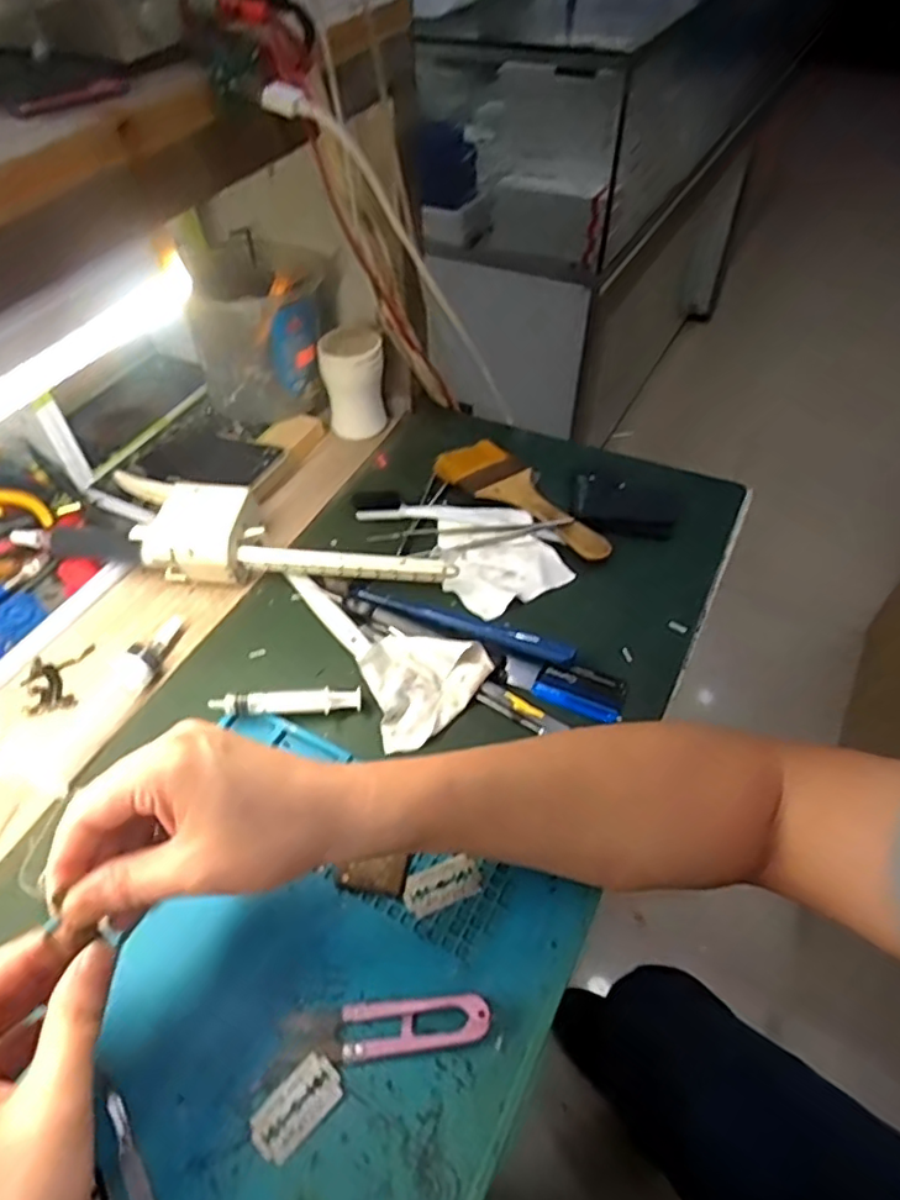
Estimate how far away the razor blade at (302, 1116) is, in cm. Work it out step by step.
Opposite edges: (335, 1065), (256, 1150)
Real size across the line of sight ≈ 5.1 cm
Size in the image = sqrt((335 - 256)^2 + (1150 - 1065)^2) = 116 px
Focal length ≈ 710 px
Distance = focal length * real size / size in the image = 710 * 5.1 / 116 = 31.2 cm
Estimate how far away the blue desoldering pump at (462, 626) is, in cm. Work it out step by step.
Opposite edges: (350, 592), (575, 660)
Real size across the line of sight ≈ 16.1 cm
Size in the image = sqrt((575 - 350)^2 + (660 - 592)^2) = 235 px
Distance = focal length * real size / size in the image = 710 * 16.1 / 235 = 48.6 cm
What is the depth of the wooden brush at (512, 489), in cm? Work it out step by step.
Opposite edges: (439, 455), (611, 551)
Real size across the line of sight ≈ 15.9 cm
Size in the image = sqrt((611 - 439)^2 + (551 - 455)^2) = 197 px
Distance = focal length * real size / size in the image = 710 * 15.9 / 197 = 57.3 cm
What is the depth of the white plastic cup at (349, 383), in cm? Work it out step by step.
Opposite edges: (349, 326), (356, 441)
Real size across the line of sight ≈ 10.2 cm
Size in the image = sqrt((356 - 349)^2 + (441 - 326)^2) = 115 px
Distance = focal length * real size / size in the image = 710 * 10.2 / 115 = 63.0 cm
